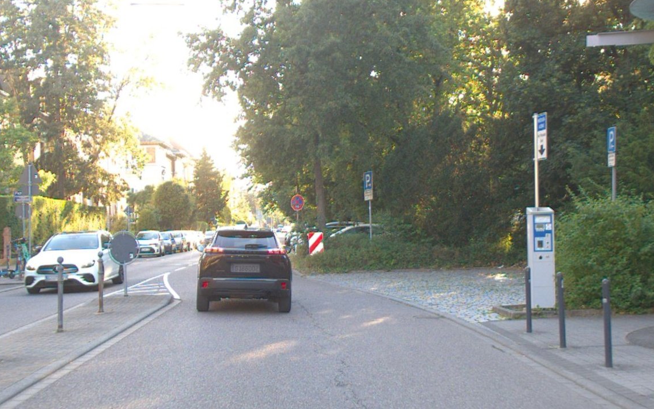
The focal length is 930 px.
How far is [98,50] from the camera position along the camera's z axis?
208ft

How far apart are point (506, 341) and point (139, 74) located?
59.3m

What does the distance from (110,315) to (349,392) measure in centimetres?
817

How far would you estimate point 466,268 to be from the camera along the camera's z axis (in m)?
31.5

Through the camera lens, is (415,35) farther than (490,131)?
Yes

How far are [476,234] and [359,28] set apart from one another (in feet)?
26.0

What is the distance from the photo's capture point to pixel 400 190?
32.4m

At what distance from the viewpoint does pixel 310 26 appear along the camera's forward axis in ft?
104

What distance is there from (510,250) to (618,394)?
23623 mm

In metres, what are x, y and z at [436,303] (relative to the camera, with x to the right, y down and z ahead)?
(2.29, 1.98, 19.36)

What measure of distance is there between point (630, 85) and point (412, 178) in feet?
25.1

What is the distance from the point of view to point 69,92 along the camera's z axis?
5980 centimetres

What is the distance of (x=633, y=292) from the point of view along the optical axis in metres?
15.5

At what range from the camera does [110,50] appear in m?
67.3

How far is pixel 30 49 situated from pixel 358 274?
38.2 meters

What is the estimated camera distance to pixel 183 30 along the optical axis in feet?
112

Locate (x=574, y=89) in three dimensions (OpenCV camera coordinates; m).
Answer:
(7.29, -3.22, 27.44)

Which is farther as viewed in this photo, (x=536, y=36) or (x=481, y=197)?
(x=481, y=197)

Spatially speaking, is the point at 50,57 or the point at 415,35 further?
the point at 50,57

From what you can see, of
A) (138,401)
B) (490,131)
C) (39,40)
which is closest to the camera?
(138,401)

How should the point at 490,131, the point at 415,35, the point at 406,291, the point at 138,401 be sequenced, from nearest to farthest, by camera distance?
the point at 138,401 → the point at 406,291 → the point at 490,131 → the point at 415,35

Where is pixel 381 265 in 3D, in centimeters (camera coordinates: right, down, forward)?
(187, 200, 3170)

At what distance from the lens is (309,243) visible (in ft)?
107
